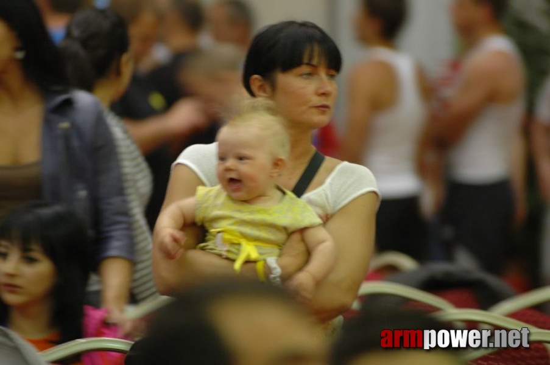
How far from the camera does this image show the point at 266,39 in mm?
5848

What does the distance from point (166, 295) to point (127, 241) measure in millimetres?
1555

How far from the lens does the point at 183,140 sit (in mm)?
10852

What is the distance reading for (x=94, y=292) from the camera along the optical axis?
7.46 metres

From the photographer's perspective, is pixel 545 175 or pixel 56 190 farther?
pixel 545 175

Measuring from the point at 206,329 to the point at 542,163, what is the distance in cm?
921

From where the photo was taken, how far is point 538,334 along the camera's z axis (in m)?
6.16

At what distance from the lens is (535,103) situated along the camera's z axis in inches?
545

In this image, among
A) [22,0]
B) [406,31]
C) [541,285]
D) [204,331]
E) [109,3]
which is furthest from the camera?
[406,31]

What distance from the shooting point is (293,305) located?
338cm

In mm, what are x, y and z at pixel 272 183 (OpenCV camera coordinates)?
(-6, 2, 5500)

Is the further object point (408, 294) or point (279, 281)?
point (408, 294)

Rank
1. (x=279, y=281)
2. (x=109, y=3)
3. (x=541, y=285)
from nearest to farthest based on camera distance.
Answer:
(x=279, y=281), (x=109, y=3), (x=541, y=285)

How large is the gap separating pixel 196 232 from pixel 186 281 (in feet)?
0.83

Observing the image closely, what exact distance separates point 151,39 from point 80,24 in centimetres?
374

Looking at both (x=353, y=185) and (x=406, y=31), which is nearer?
(x=353, y=185)

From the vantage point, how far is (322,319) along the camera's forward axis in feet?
18.6

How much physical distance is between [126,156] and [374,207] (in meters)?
2.07

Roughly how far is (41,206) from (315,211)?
1.21m

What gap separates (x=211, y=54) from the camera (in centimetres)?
1087

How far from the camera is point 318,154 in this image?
5.94 meters

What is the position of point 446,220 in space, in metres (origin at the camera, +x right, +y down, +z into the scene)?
(0.91, 0.20, 11.95)

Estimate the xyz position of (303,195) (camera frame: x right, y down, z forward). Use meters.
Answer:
(0.07, 0.03, 5.76)
